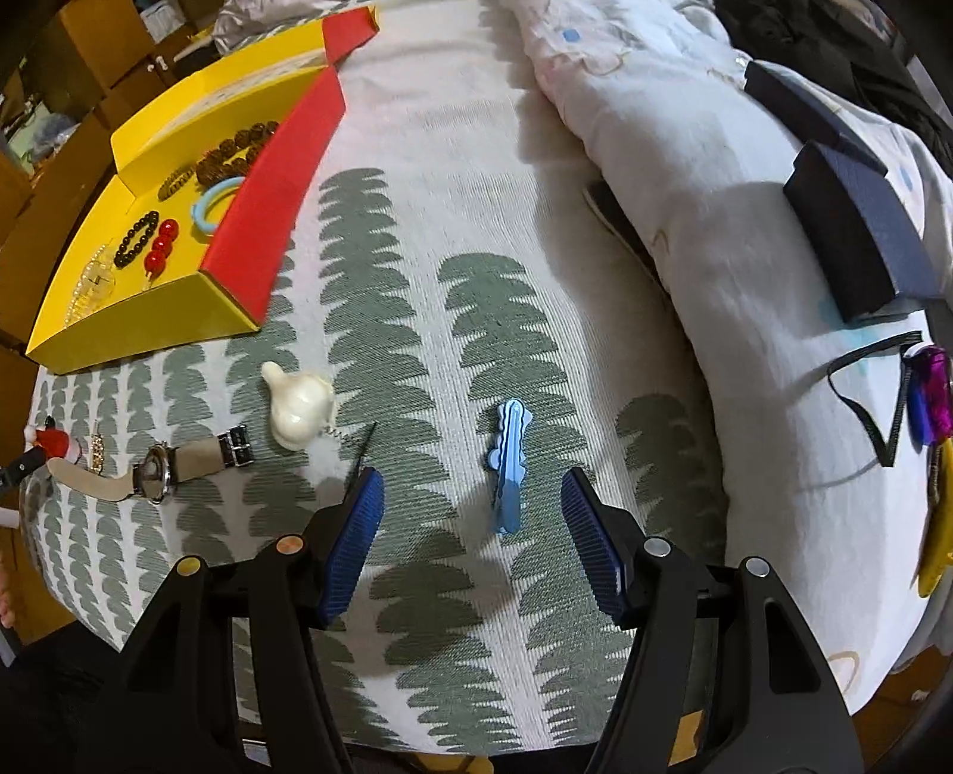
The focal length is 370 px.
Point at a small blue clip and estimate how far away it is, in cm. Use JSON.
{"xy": [507, 458], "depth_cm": 15.1}
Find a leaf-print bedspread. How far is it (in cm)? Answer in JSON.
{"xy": [451, 278], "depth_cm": 18.9}
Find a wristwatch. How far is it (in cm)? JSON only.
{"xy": [167, 466], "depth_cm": 16.1}
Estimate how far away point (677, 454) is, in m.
0.160
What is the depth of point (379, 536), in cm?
15.1
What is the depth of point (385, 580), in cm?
14.4
